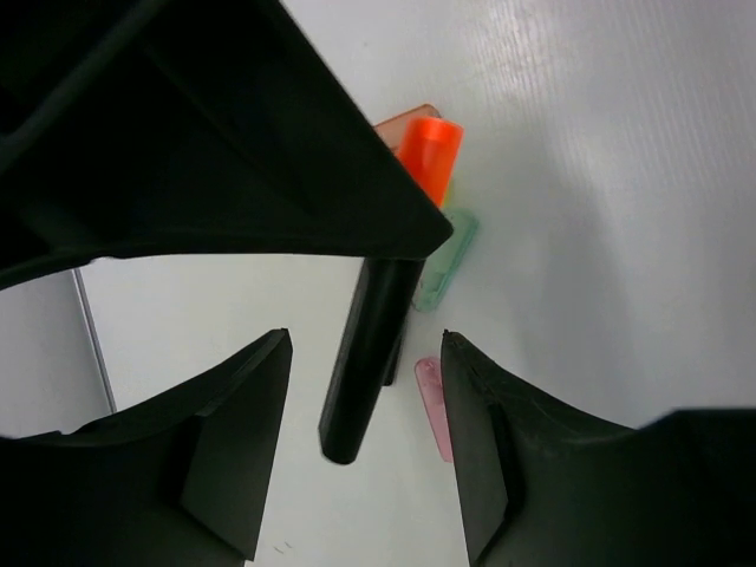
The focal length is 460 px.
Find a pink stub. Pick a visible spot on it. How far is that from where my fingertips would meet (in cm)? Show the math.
Where the fingertips would meet: pixel (361, 341), depth: about 14.9 cm
Pink stub: pixel (429, 366), depth: about 36.7 cm
Ahead = object depth - fingertip depth = 36.7 - 14.9 = 21.8 cm
Right of the fingertips: about 4.4 cm
Down from the fingertips: about 4.7 cm
Straight-line distance = sqrt(ahead^2 + right^2 + down^2) = sqrt(21.8^2 + 4.4^2 + 4.7^2) = 22.7 cm
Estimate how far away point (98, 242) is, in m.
0.094
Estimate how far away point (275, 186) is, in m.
0.106
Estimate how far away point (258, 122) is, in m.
0.100
